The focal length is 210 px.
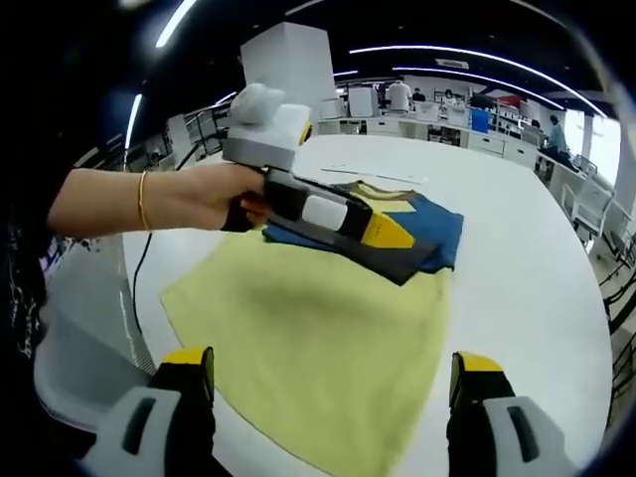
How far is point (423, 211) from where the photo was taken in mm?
327

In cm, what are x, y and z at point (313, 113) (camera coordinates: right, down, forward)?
(-20.6, -201.1, 247.5)

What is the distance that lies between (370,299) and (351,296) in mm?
21

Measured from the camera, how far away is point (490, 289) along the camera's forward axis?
0.193 meters

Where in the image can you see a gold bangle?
[141,198]

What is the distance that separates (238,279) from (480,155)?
0.961 m

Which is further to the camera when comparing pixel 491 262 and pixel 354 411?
pixel 491 262

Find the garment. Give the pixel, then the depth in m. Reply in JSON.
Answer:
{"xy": [444, 227], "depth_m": 0.283}

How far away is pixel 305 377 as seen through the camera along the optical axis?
6.26 inches

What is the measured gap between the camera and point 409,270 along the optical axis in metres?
0.232

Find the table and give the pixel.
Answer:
(537, 278)

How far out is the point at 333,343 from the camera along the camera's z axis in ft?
0.599

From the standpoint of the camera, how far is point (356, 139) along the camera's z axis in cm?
89.8

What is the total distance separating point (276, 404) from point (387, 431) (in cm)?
9.2

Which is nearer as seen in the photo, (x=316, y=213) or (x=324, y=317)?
(x=316, y=213)

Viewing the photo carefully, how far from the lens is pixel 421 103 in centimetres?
161.3

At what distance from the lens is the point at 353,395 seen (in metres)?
0.142

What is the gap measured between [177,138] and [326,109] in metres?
4.675

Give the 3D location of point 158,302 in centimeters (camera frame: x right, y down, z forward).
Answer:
(-26.6, 7.4, 24.3)

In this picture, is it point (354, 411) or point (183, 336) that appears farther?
point (183, 336)
